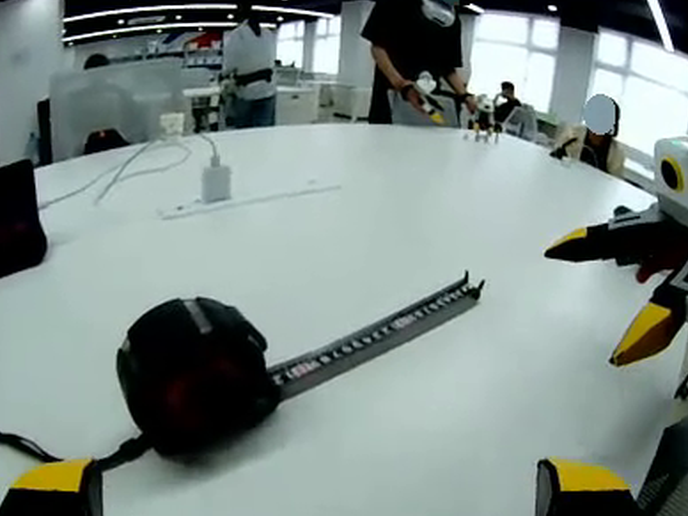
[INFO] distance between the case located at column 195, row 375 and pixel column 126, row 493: 3.7 in
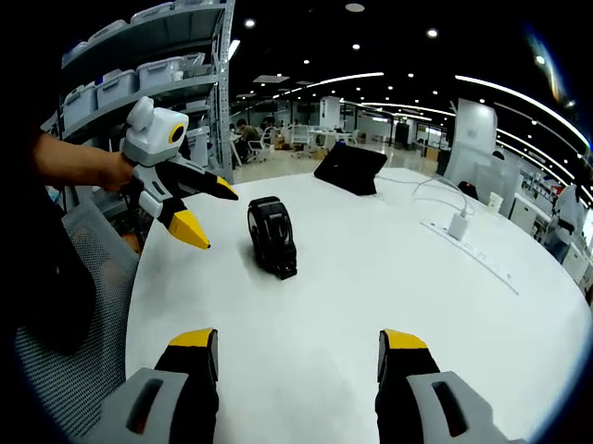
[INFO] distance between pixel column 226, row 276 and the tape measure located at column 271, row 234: 3.4 in
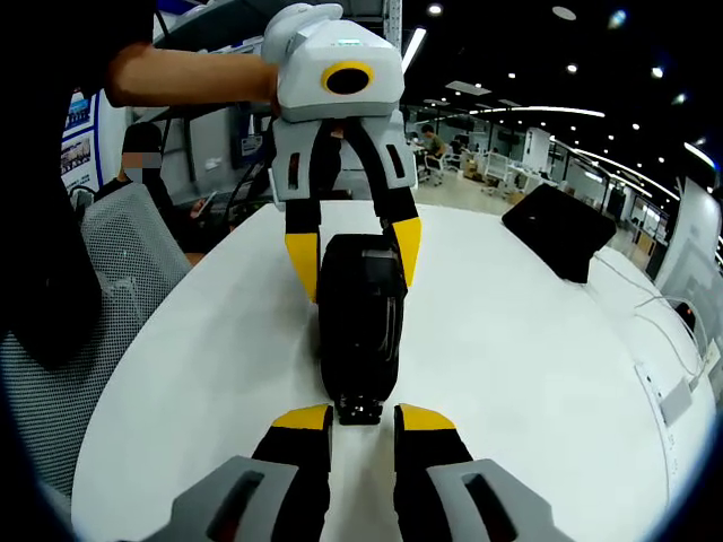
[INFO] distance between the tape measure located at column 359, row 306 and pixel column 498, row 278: 9.1 in
